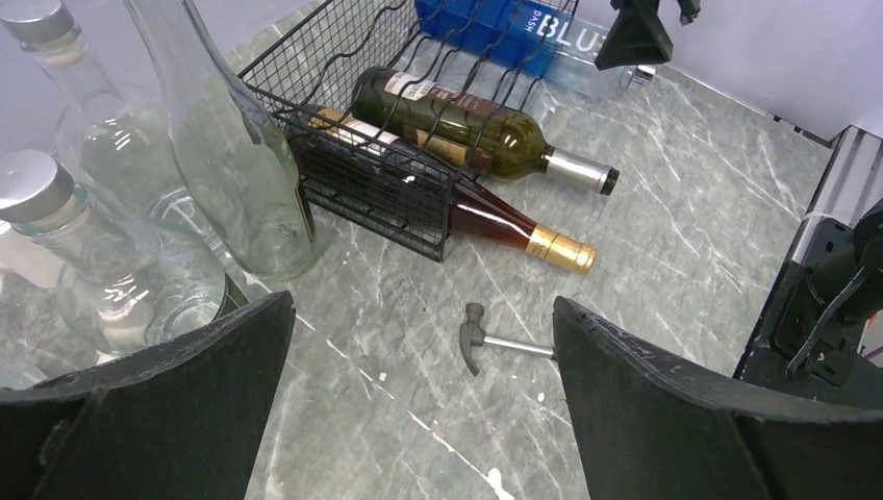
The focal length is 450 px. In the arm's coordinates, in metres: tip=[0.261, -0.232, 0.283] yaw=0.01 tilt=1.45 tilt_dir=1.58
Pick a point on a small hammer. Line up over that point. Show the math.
Small hammer: pixel (473, 338)
Going straight down, the gripper lands at: (414, 443)
Offset right in the picture: about 0.049 m
Offset up in the picture: about 0.089 m
Picture right, in the arm's axes = (cos(yaw), sin(yaw)) = (cos(0.01), sin(0.01)) = (1.000, 0.010)
Picture up, in the arm's axes = (-sin(yaw), cos(yaw)) = (-0.010, 1.000)
Move = offset right * picture right + offset up * picture up = 0.049 * (1.000, 0.010) + 0.089 * (-0.010, 1.000) = (0.048, 0.089) m
Target = tip + move = (0.261, -0.232) + (0.048, 0.089) = (0.309, -0.143) m
Length of the move = sqrt(0.048^2 + 0.089^2) = 0.101 m
Lined up to begin with (within 0.02 m)? 0.101 >= 0.02, so no
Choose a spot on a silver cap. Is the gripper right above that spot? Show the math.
Silver cap: pixel (38, 181)
Going straight down, the gripper lands at: (414, 443)
Offset right in the picture: about -0.171 m
Offset up in the picture: about 0.064 m
Picture right, in the arm's axes = (cos(yaw), sin(yaw)) = (cos(0.01), sin(0.01)) = (1.000, 0.010)
Picture up, in the arm's axes = (-sin(yaw), cos(yaw)) = (-0.010, 1.000)
Move = offset right * picture right + offset up * picture up = -0.171 * (1.000, 0.010) + 0.064 * (-0.010, 1.000) = (-0.172, 0.062) m
Target = tip + move = (0.261, -0.232) + (-0.172, 0.062) = (0.089, -0.170) m
Length of the move = sqrt((-0.172)^2 + 0.062^2) = 0.183 m
Lined up (within 0.02 m)? 0.183 >= 0.02, so no
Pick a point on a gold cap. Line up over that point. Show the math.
Gold cap: pixel (553, 247)
Going straight down, the gripper lands at: (414, 443)
Offset right in the picture: about 0.122 m
Offset up in the picture: about 0.165 m
Picture right, in the arm's axes = (cos(yaw), sin(yaw)) = (cos(0.01), sin(0.01)) = (1.000, 0.010)
Picture up, in the arm's axes = (-sin(yaw), cos(yaw)) = (-0.010, 1.000)
Move = offset right * picture right + offset up * picture up = 0.122 * (1.000, 0.010) + 0.165 * (-0.010, 1.000) = (0.120, 0.166) m
Target = tip + move = (0.261, -0.232) + (0.120, 0.166) = (0.381, -0.066) m
Length of the move = sqrt(0.120^2 + 0.166^2) = 0.205 m
Lined up to begin with (within 0.02 m)? 0.205 >= 0.02, so no
